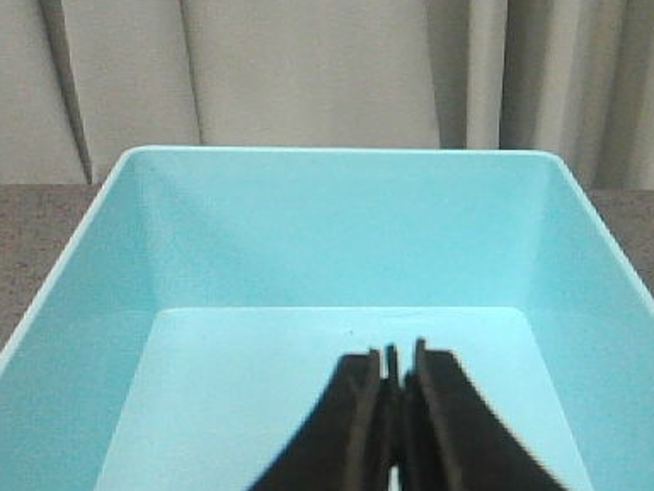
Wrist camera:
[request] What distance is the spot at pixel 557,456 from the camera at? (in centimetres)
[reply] 39.0 cm.
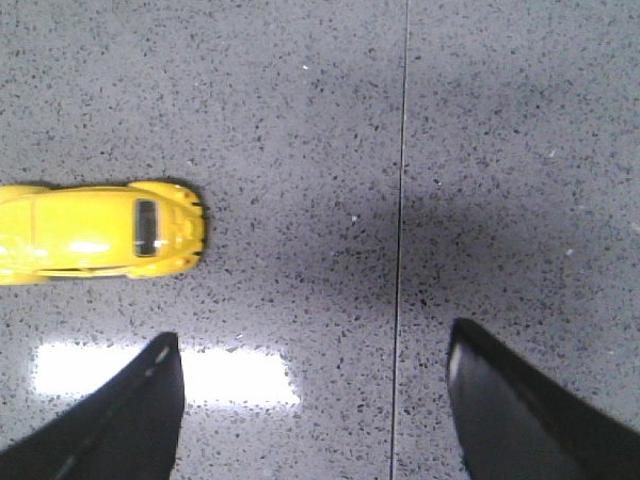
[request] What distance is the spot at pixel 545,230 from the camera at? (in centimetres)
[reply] 27.7 cm.
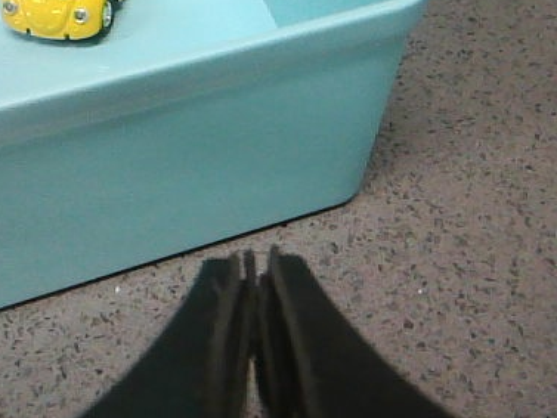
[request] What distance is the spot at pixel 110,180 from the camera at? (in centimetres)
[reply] 20.1 cm.
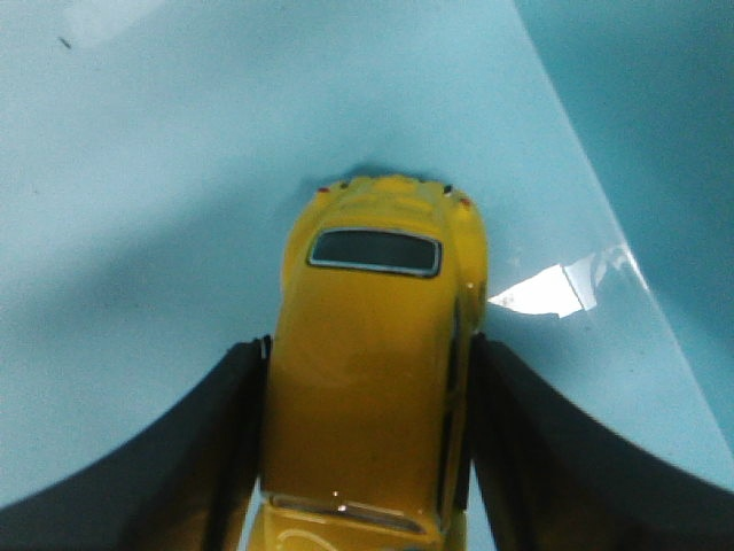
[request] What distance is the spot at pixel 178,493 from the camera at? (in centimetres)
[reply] 7.2 cm.
